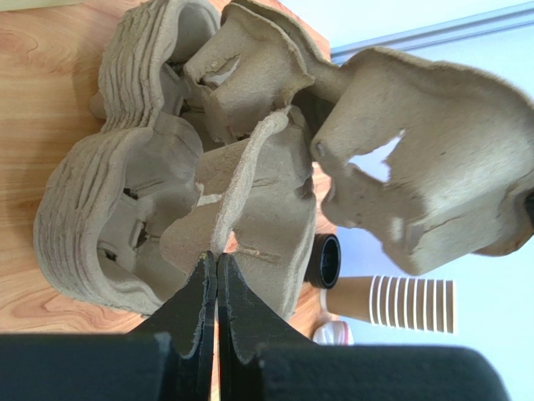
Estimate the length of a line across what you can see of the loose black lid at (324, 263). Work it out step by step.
Real size ≈ 8.8 cm
Opposite edges: (319, 287), (332, 234)
Apparent size = √((332 - 319)² + (287 - 234)²) = 55 px
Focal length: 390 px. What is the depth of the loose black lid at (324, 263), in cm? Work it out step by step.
Distance = focal length · real size / apparent size = 390 · 8.8 / 55 = 62.4 cm
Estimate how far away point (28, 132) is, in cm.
25.3
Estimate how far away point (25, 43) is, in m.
0.25
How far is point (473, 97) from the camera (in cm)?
14.3
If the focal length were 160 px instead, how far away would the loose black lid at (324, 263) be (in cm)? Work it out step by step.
Distance = focal length · real size / apparent size = 160 · 8.8 / 55 = 25.6 cm
